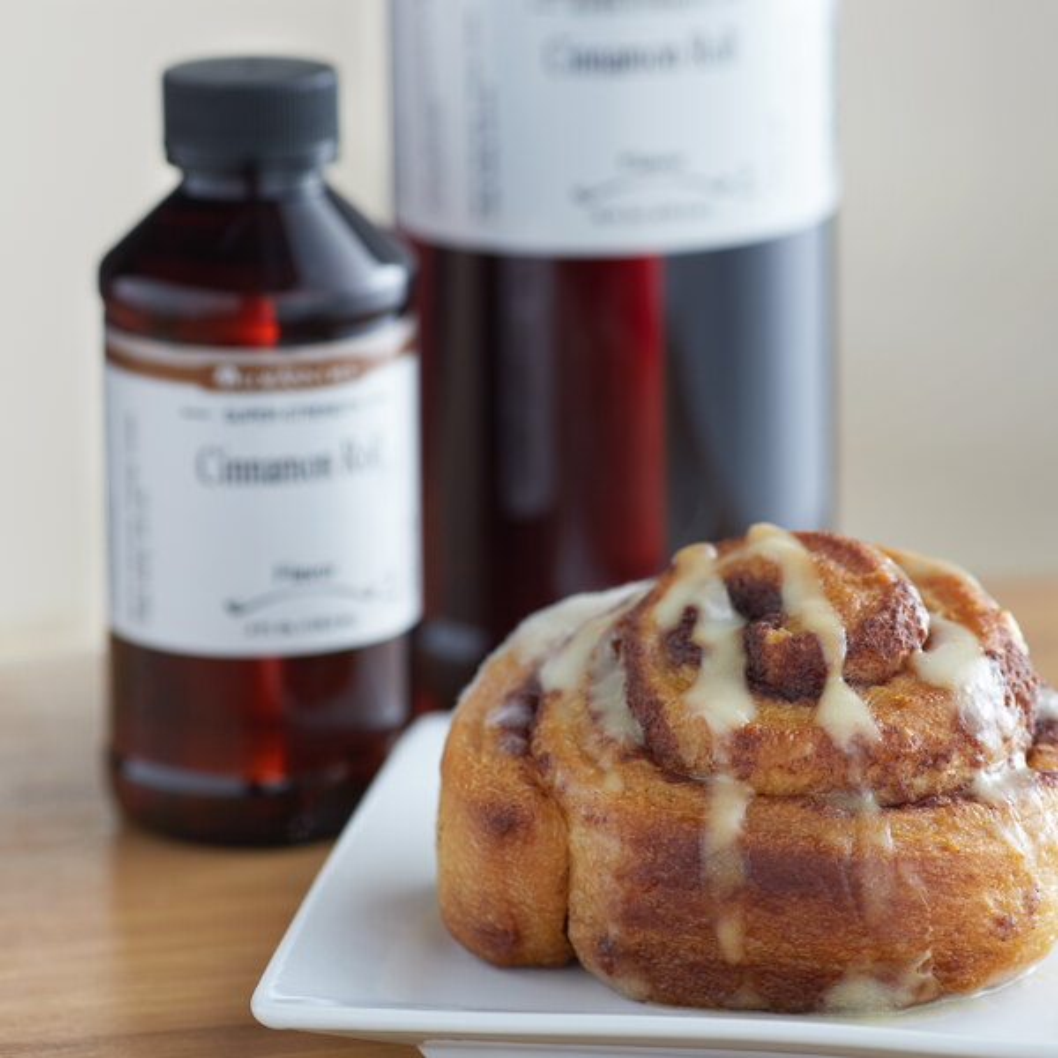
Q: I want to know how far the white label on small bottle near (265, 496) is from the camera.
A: It's roughly 0.478 m from the lens.
